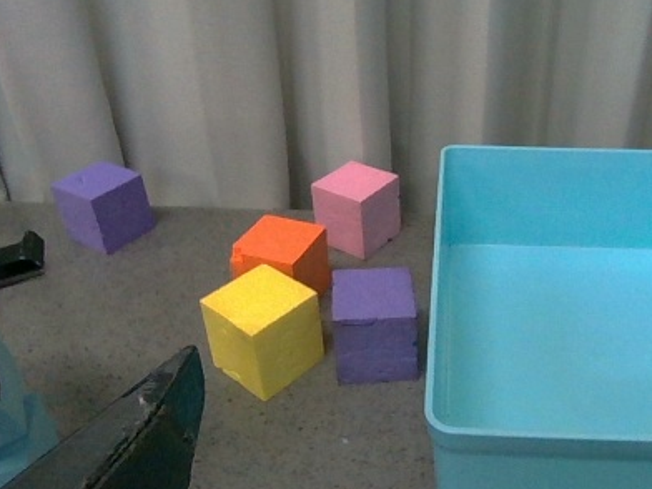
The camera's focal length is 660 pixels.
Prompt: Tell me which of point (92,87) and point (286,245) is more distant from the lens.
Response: point (92,87)

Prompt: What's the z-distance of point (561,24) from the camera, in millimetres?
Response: 616

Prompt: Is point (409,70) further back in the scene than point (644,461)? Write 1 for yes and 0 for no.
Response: 1

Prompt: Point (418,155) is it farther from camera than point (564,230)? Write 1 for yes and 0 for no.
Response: 1

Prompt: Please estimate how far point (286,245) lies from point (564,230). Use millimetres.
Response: 265

